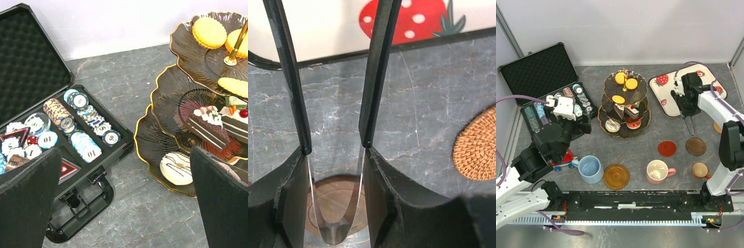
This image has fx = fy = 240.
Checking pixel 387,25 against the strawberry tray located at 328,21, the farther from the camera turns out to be the strawberry tray located at 328,21.
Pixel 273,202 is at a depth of 6.3 centimetres.
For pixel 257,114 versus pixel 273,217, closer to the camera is pixel 273,217.
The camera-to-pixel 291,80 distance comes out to 10.6 centimetres.
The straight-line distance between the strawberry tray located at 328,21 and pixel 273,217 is 14.7 centimetres.
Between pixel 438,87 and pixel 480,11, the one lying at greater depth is pixel 438,87.
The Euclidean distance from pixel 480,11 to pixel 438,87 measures 6.6 centimetres.
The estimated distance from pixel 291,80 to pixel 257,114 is 10.6 centimetres.
